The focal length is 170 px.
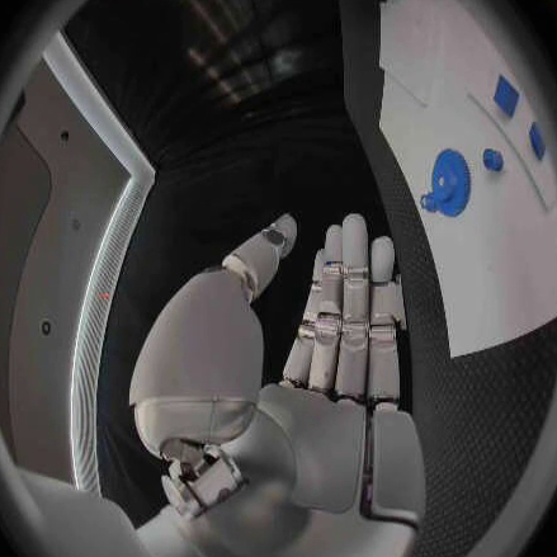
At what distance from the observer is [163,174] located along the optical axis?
141.2 cm

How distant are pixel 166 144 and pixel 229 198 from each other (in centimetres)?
109.4

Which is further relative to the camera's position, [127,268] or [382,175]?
[127,268]

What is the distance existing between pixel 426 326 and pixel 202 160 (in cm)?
151.1

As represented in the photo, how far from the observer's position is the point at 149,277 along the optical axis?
98.7 centimetres

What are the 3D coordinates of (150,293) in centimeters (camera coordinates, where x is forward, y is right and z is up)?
(93.5, -82.8, -7.1)

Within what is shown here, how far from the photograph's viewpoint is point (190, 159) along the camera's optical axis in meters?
1.26

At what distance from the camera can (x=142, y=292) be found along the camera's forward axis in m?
0.97

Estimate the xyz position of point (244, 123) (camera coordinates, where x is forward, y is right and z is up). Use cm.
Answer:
(109.5, -24.9, 93.1)

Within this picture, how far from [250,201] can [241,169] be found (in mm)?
252

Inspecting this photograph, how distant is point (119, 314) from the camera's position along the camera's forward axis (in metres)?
1.02

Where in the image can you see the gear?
(448,182)

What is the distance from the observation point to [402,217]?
260 mm

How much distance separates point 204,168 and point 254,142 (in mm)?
404

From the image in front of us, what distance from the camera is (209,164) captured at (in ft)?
3.67

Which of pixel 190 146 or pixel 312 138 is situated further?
pixel 190 146

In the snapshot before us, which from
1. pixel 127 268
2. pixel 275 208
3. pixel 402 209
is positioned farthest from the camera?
pixel 127 268

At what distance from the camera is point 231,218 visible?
86.7 centimetres
